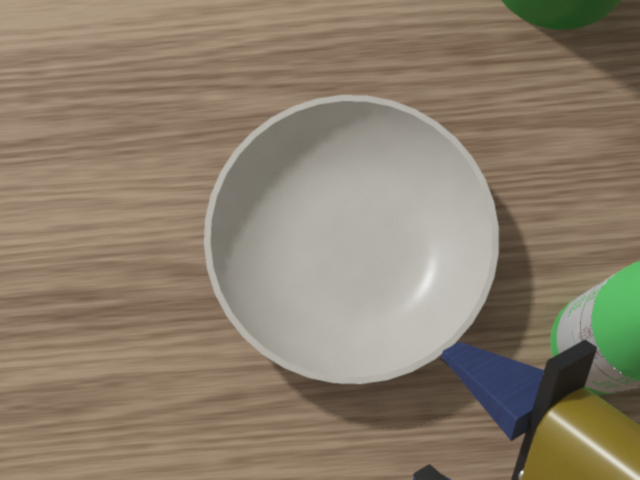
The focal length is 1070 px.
* **the bowl at (351, 239) z-depth:** 52.4 centimetres
* **depth at the surface at (230, 173):** 50.6 centimetres
* **range to the surface at (314, 288):** 52.0 centimetres
* **the surface at (482, 298) camera range:** 49.1 centimetres
* **Euclidean distance the surface at (48, 175) to the bowl at (351, 239):** 15.6 centimetres
